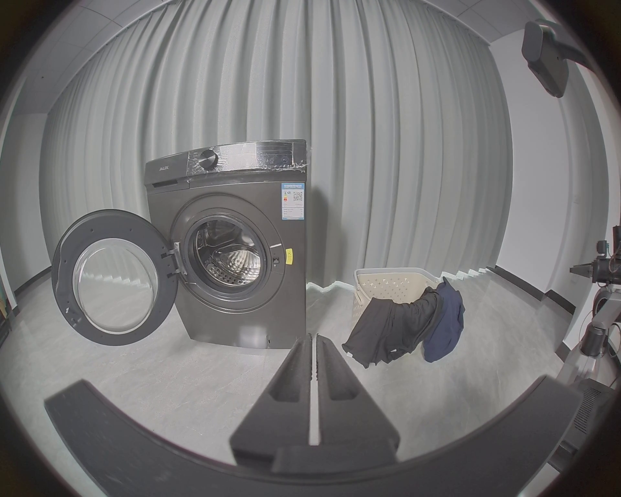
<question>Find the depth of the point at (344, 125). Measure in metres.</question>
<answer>0.920</answer>
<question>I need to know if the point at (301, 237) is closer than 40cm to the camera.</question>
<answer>No</answer>
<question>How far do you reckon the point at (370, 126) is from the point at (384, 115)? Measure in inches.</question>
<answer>6.5</answer>
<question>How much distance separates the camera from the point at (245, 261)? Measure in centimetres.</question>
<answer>86.6</answer>
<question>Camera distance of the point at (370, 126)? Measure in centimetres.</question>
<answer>85.9</answer>
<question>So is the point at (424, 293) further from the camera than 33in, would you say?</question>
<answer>No</answer>
